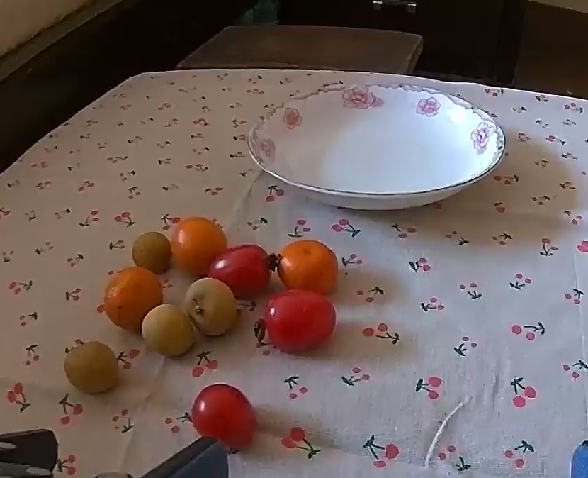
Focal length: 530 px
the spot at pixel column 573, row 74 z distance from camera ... 116.7 centimetres
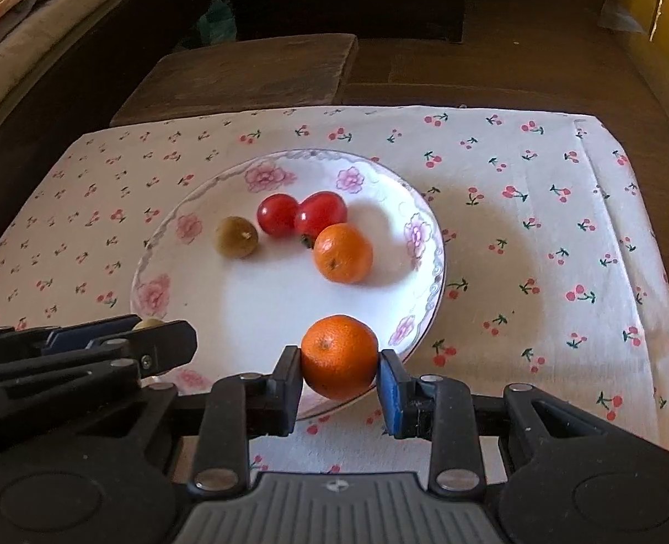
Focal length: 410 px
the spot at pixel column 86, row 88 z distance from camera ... 47.1 centimetres
